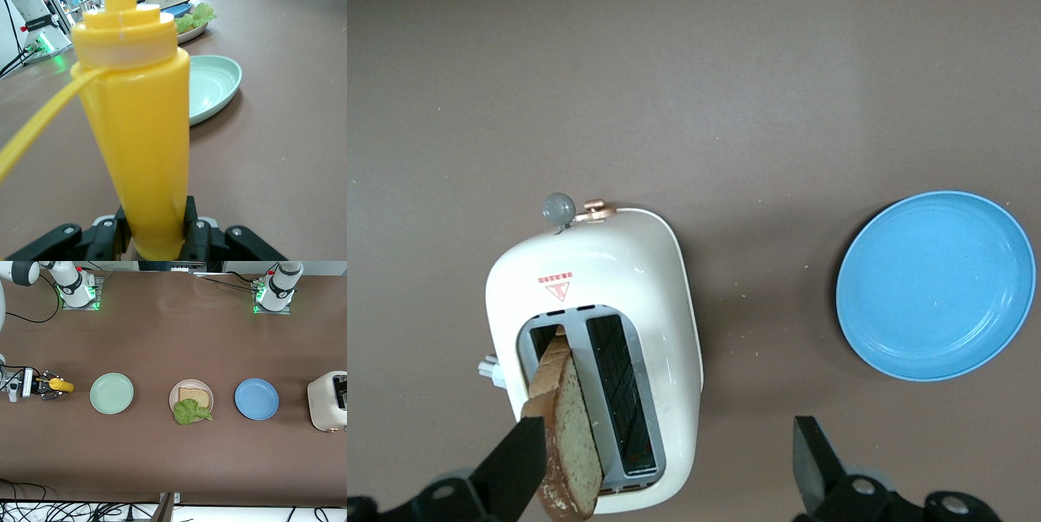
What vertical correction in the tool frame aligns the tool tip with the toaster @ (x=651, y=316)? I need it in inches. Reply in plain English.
Approximately 0.6 inches up.
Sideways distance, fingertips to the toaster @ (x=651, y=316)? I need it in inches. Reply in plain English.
0.9 inches to the left or so.
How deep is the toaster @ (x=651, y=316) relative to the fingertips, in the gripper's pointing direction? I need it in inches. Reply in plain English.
5.0 inches from the fingertips.
